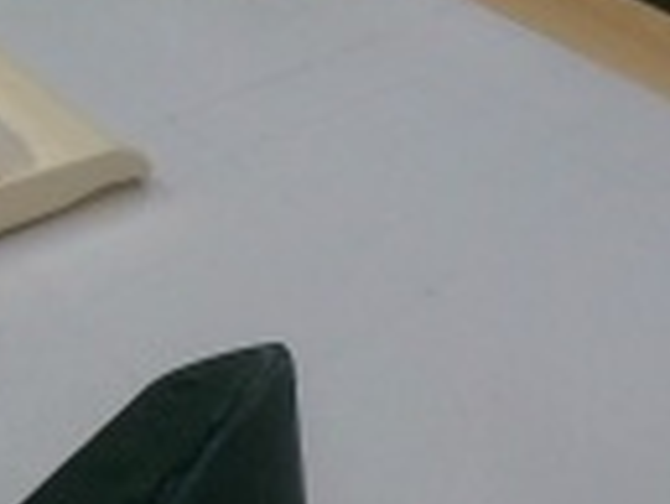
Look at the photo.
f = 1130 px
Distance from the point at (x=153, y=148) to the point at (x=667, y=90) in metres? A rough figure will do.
Measured in 3D, the distance from the point at (x=667, y=90) to the point at (x=153, y=148) is 0.21 meters.

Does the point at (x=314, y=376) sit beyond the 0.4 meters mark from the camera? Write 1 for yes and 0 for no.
0

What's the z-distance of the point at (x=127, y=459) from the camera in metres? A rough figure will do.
Judging by eye, the point at (x=127, y=459) is 0.08 meters from the camera.

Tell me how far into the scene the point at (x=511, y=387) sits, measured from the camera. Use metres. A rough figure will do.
The estimated depth of the point at (x=511, y=387) from the camera is 0.30 meters.

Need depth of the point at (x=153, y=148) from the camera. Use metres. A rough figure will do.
The point at (x=153, y=148) is at a depth of 0.39 meters.

